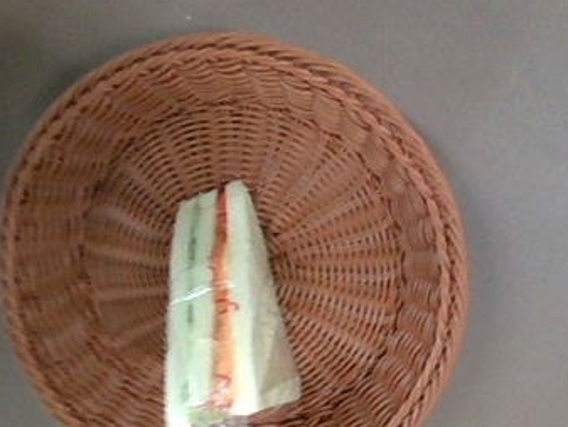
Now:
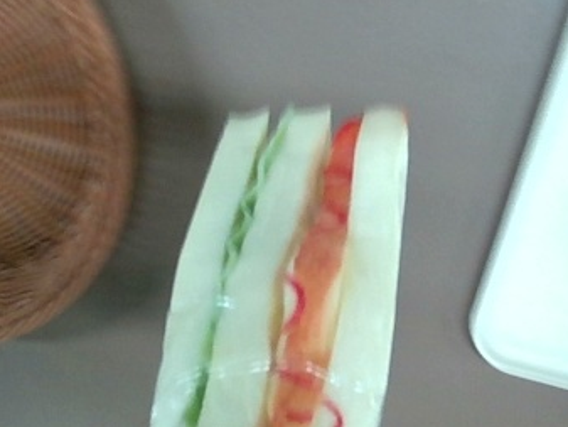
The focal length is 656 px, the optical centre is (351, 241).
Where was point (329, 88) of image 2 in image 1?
out of view
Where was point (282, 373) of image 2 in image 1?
out of view
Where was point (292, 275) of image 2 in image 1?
out of view
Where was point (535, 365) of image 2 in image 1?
out of view
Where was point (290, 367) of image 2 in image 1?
out of view
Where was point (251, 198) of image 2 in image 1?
out of view
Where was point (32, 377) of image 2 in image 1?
out of view
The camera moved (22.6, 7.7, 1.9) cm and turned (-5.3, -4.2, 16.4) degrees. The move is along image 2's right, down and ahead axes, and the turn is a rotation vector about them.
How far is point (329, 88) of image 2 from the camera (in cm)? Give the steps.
In image 1: out of view, so can't triangulate
Depth ≈ 40.5 cm
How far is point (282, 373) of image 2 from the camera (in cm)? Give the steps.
In image 1: out of view, so can't triangulate
Depth ≈ 13.0 cm
